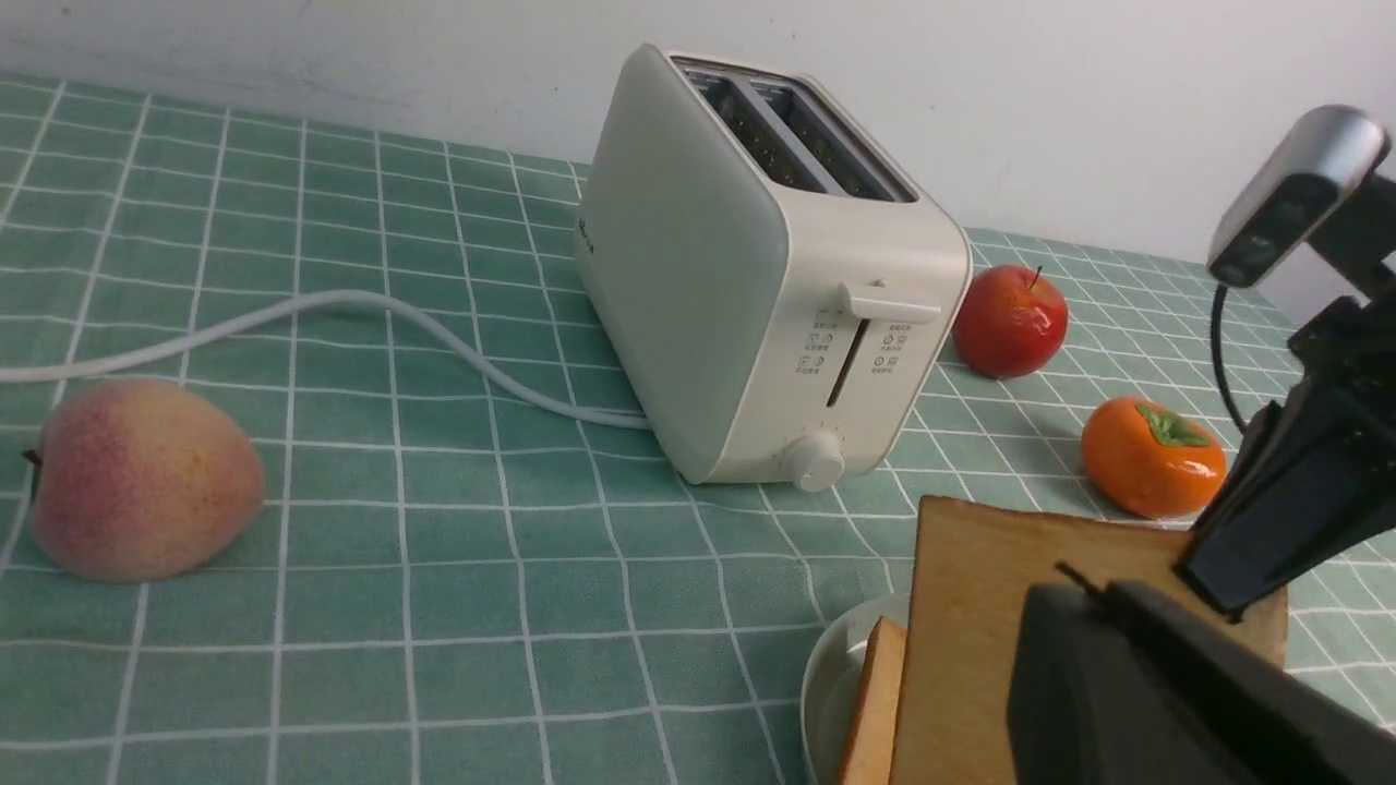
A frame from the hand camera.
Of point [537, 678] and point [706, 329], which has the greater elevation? Point [706, 329].
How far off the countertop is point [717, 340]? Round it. 4 inches.
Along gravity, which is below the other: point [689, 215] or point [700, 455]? Point [700, 455].
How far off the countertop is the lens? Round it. 13 inches.
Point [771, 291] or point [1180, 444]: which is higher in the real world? Point [771, 291].
